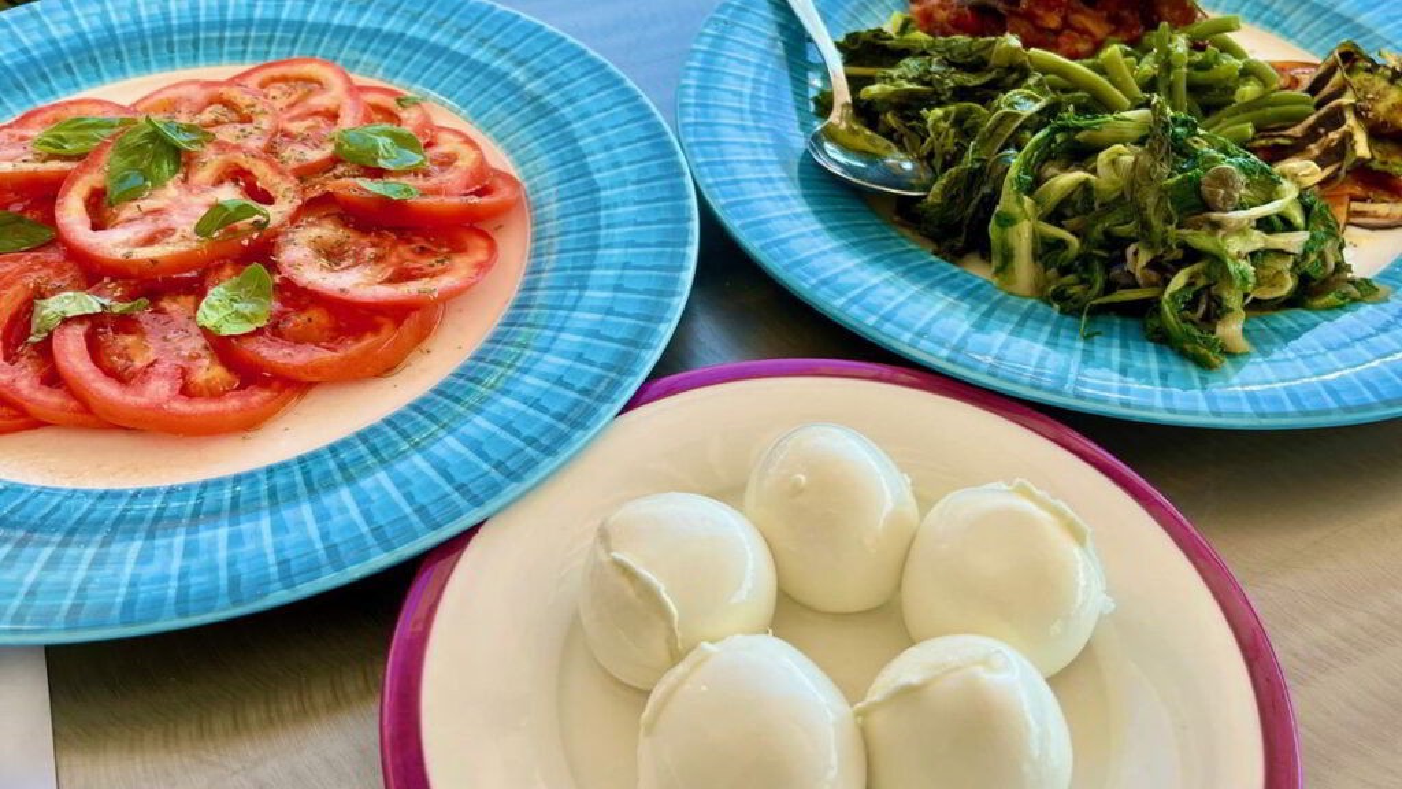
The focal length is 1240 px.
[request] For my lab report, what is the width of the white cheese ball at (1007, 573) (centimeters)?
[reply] 5.2cm
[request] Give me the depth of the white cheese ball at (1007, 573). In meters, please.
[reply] 0.309m
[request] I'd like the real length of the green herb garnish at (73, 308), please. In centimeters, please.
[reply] 3.8cm
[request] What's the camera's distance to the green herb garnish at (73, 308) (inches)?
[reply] 15.4in
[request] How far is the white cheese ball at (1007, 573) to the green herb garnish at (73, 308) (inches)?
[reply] 11.6in
